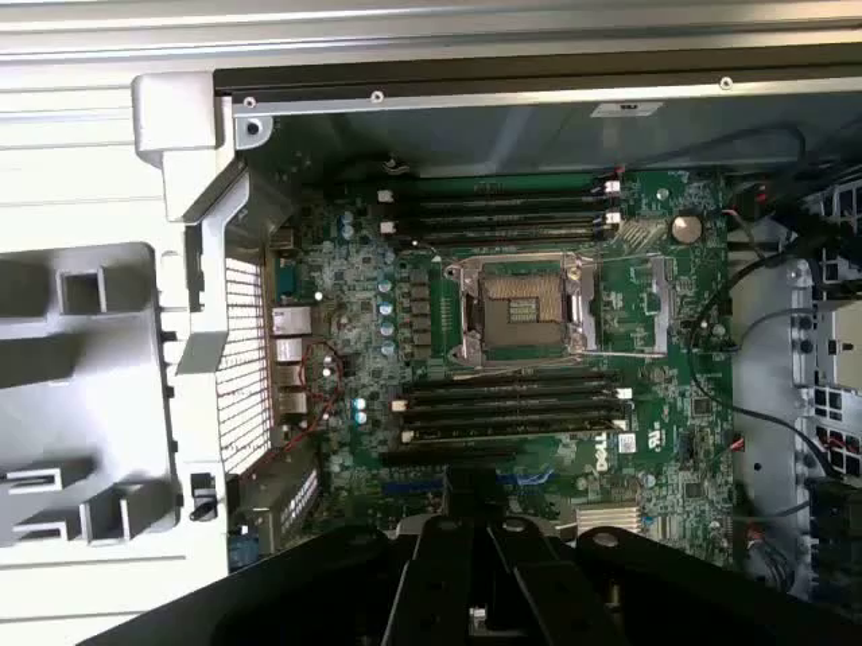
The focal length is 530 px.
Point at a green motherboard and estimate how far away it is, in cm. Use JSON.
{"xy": [387, 295], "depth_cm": 36.3}
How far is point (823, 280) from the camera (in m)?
0.357
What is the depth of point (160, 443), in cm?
37.3
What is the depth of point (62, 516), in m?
0.358
